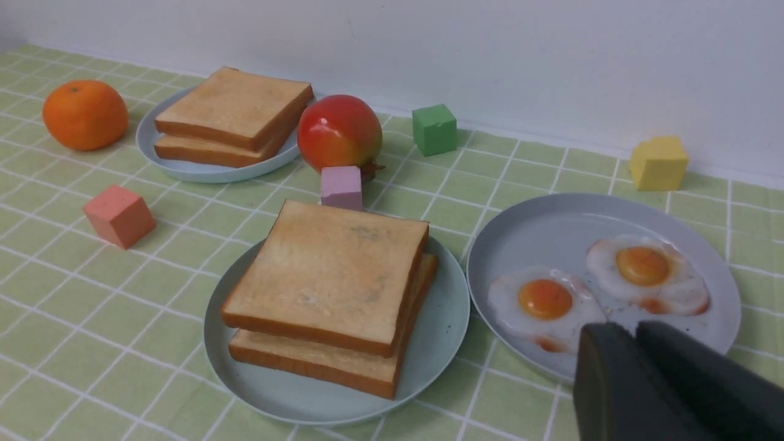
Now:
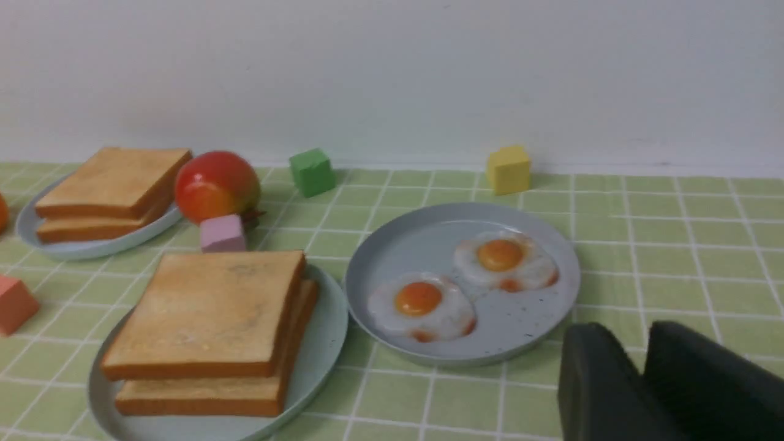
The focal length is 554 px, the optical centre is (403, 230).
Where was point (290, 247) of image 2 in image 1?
[410, 213]
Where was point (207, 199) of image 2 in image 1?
[330, 146]
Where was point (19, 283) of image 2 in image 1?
[141, 199]
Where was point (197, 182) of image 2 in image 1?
[321, 126]
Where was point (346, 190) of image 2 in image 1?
[468, 155]
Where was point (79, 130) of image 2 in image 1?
[202, 42]
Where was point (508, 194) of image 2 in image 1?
[652, 191]
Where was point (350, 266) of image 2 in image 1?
[474, 246]
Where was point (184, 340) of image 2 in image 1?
[305, 301]
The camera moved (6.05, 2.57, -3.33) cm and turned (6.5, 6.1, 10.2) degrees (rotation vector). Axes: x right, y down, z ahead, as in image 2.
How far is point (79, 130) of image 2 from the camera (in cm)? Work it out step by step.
Same point in image 1: (202, 42)
Lens distortion: small
With the camera's turn undone = (202, 42) rotated by (-6.5, -6.1, -10.2) degrees = (114, 146)
Parallax in x = 114 − 79 = 35 px
Pixels from centre = 114 − 403 = -289 px
Depth = (focal length × move right − pixels from centre × move ahead) ÷ parallax = (554 × 6.05 − (-289) × (-3.33)) ÷ 35 = (3351.7 − 962.37) ÷ 35 = 2389.33 ÷ 35 = 68.3 cm
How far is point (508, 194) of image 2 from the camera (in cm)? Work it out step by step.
Same point in image 1: (652, 191)
Lens distortion: small
With the camera's turn undone = (652, 191) rotated by (-6.5, -6.1, -10.2) degrees = (578, 218)
Parallax in x = 578 − 508 = 70 px
Pixels from centre = 578 − 403 = 175 px
Depth = (focal length × move right − pixels from centre × move ahead) ÷ parallax = (554 × 6.05 − 175 × (-3.33)) ÷ 70 = (3351.7 − (-582.75)) ÷ 70 = 3934.45 ÷ 70 = 56.2 cm
